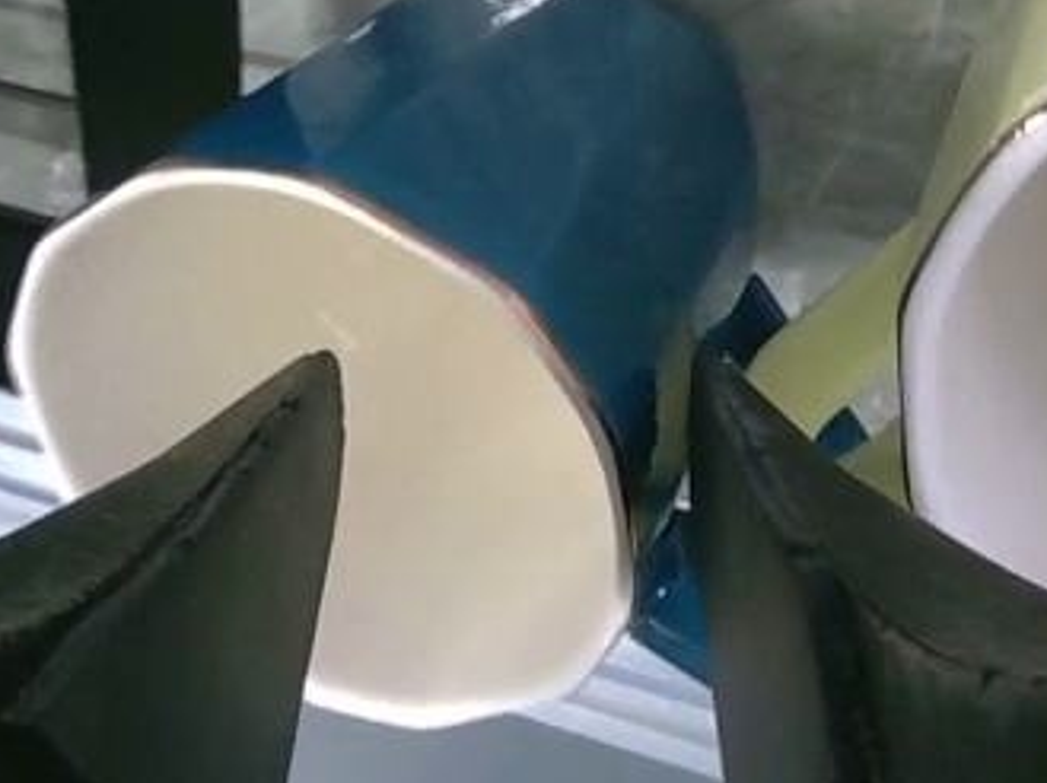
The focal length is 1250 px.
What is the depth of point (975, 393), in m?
0.122
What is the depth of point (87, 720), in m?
0.072
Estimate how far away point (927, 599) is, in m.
0.078
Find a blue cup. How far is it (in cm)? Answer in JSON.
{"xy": [488, 202], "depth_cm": 13.5}
